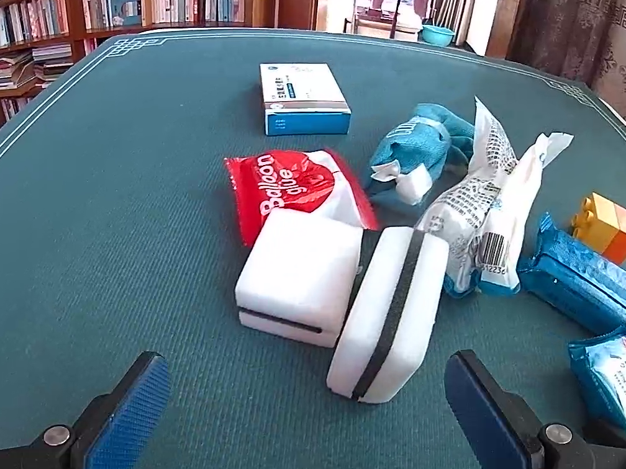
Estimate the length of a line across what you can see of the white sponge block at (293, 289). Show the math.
Actual span ≈ 5.6 cm
Edge pixels: (280, 335), (315, 214)
Span in pixels = sqrt((315 - 280)^2 + (335 - 214)^2) = 126 px
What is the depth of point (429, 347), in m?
0.164
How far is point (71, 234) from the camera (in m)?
0.197
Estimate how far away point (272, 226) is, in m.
0.168
